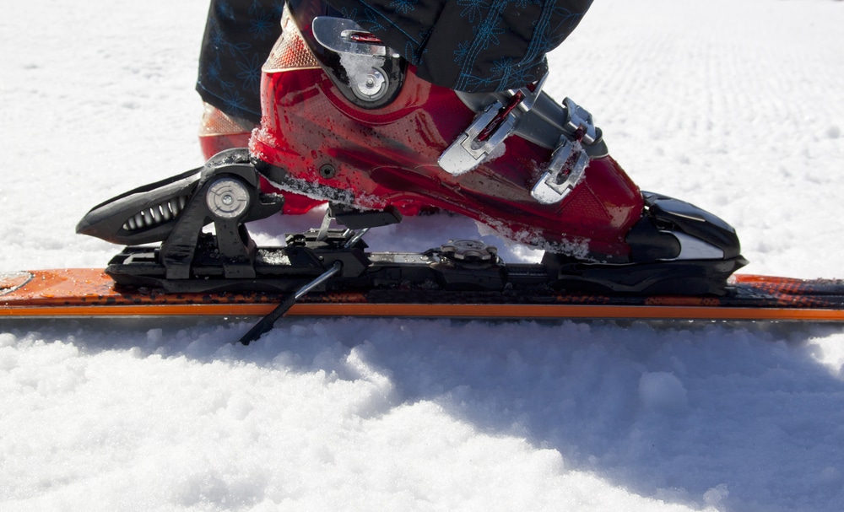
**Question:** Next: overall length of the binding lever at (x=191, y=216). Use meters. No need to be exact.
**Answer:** Maybe 0.15 meters.

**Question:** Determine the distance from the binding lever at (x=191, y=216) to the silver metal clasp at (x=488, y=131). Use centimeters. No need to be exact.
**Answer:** Around 22 centimeters.

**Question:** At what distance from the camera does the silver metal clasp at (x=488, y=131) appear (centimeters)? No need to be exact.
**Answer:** 70 centimeters or so.

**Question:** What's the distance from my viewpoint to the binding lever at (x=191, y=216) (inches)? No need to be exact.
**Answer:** The camera is 28 inches from the binding lever at (x=191, y=216).

